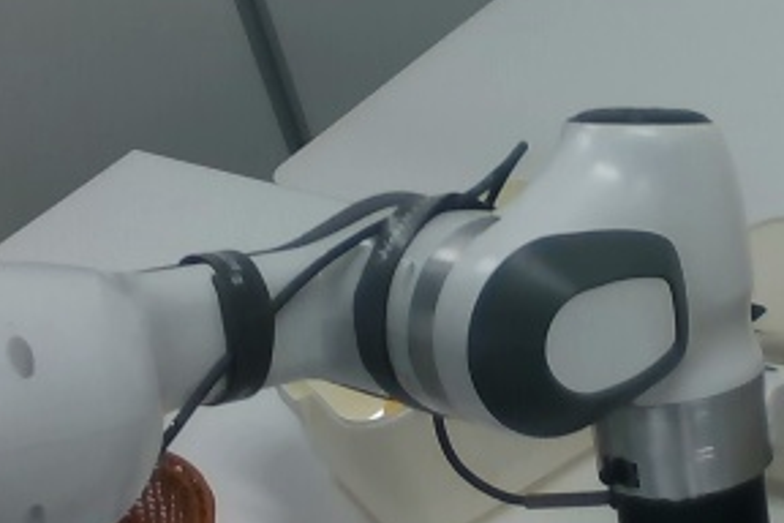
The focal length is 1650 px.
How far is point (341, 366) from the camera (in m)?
0.769
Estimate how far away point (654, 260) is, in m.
0.719
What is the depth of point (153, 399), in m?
0.585
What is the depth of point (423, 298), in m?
0.712
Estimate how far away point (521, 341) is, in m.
0.683
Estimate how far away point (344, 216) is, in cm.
79.2
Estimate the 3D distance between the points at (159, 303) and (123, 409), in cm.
12.2
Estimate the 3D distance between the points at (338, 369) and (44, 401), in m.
0.235
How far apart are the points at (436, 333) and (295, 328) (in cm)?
8.3
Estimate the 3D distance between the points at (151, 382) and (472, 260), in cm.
16.4
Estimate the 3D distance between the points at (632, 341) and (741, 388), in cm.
8.6
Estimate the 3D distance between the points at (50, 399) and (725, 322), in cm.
32.8
